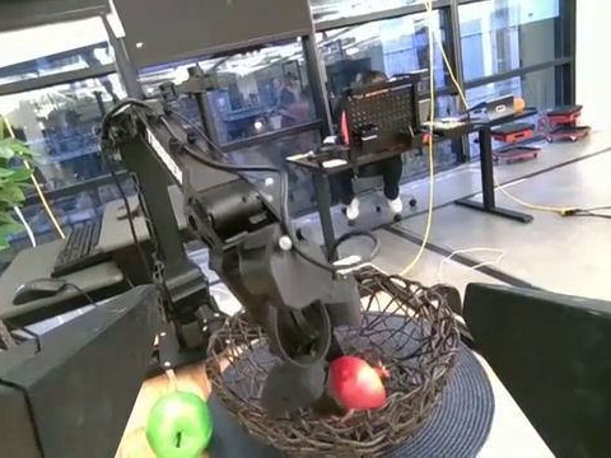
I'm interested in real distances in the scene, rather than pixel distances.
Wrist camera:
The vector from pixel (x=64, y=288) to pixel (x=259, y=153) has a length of 2.95 m.
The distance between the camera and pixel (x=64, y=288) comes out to 0.95 m.
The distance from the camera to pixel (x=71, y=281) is 1.00 m.
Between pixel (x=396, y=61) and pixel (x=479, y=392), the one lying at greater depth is pixel (x=396, y=61).
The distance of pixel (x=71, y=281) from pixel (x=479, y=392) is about 0.94 m.
